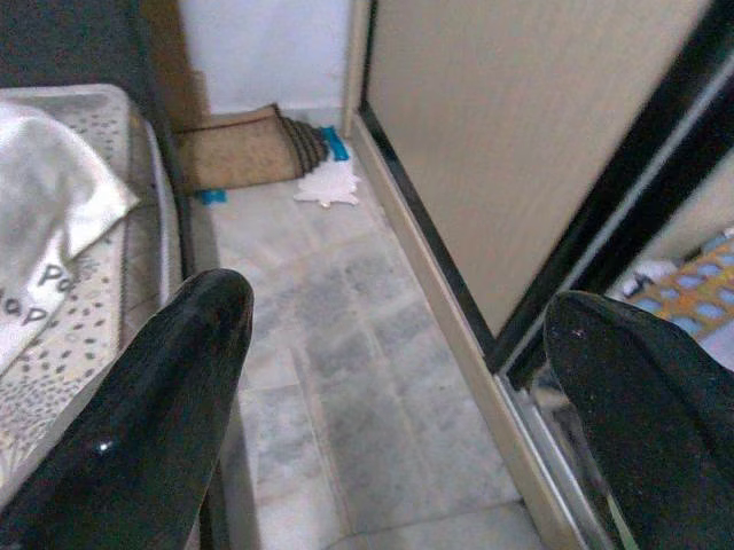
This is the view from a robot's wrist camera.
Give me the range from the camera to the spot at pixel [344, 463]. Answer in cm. Roughly 80.8 centimeters
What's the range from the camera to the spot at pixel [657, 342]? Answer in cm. Roughly 7.2 centimeters
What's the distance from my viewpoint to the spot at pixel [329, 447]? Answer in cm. Roughly 82.2 centimeters
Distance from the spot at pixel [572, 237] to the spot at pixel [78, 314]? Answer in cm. Roughly 58.5 centimeters
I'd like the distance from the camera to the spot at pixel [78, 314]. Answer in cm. Roughly 47.5 centimeters
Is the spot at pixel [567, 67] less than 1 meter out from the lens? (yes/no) Yes
